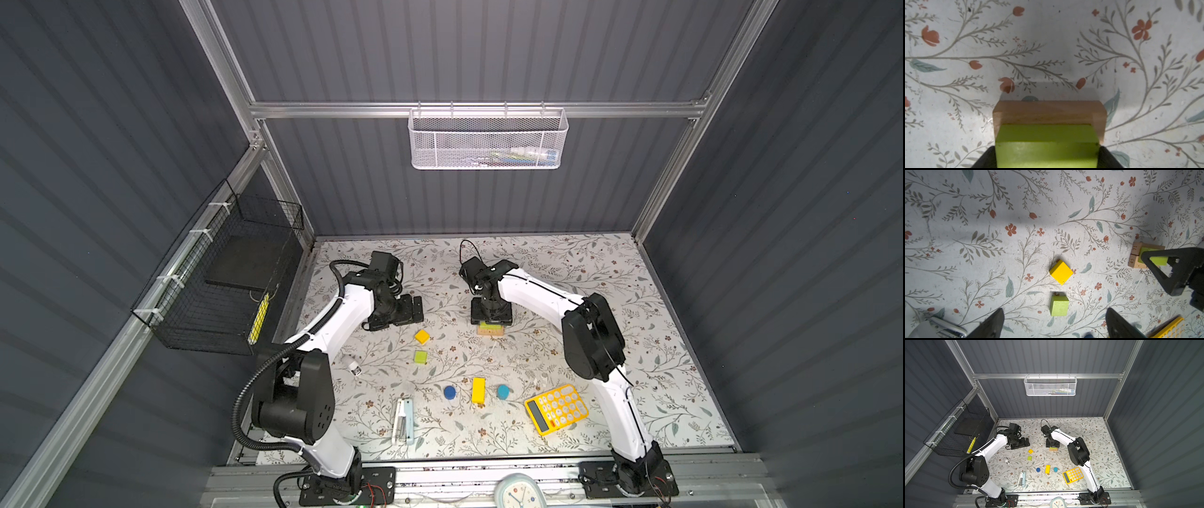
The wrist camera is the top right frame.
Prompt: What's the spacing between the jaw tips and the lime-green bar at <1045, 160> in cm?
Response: 0.7 cm

